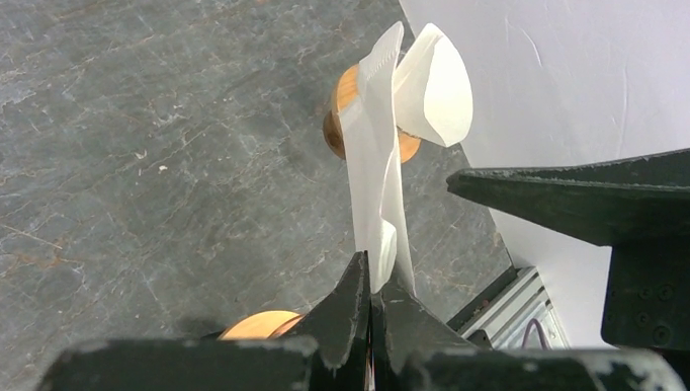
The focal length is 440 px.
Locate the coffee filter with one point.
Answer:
(376, 166)

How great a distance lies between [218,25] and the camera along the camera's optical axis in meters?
0.571

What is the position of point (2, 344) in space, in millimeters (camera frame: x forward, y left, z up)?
(381, 286, -125)

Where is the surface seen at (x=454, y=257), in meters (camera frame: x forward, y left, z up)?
(0.711, -0.183, -0.103)

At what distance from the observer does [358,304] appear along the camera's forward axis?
3.83 inches

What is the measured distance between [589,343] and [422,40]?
0.680 meters

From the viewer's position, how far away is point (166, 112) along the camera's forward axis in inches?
19.98

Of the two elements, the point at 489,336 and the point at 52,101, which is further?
the point at 489,336

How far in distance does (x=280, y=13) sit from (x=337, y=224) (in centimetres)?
31.0

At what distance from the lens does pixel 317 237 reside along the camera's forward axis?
0.574m

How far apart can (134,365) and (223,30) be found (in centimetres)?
60.0

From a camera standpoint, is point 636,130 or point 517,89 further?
point 517,89

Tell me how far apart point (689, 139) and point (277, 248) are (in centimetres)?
58.1

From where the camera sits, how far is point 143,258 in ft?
1.499

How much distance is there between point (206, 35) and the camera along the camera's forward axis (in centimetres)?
55.8

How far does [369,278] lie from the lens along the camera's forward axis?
11.6cm

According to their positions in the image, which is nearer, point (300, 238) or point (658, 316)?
point (658, 316)

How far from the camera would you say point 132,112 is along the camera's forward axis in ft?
1.595
